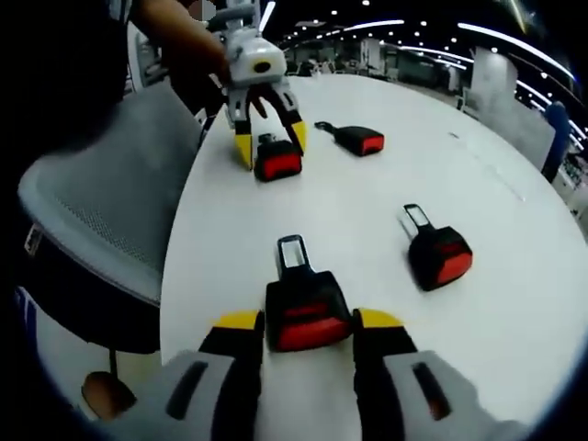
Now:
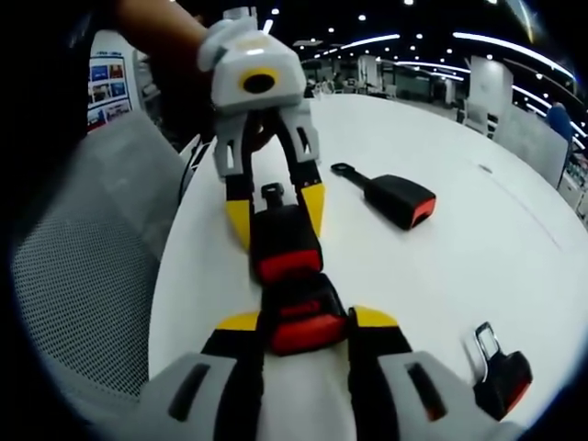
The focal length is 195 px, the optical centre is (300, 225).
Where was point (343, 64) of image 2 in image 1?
[345, 46]
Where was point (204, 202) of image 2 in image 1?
[218, 147]
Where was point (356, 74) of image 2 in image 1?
[359, 56]
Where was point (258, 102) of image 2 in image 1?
[260, 78]
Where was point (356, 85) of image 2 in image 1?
[358, 67]
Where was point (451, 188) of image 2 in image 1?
[411, 141]
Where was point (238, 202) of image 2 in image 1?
[244, 136]
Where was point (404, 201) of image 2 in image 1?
[356, 135]
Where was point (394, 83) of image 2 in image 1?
[397, 66]
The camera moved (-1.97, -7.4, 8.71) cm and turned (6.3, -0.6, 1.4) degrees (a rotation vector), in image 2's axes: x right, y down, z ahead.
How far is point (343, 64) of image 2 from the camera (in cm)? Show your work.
Same point in image 1: (345, 46)
Lens distortion: too large to triangulate
Depth by eye ~ 404.0 cm
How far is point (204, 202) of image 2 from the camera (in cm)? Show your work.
Same point in image 1: (218, 147)
Lens distortion: too large to triangulate
Depth by eye ~ 24.4 cm
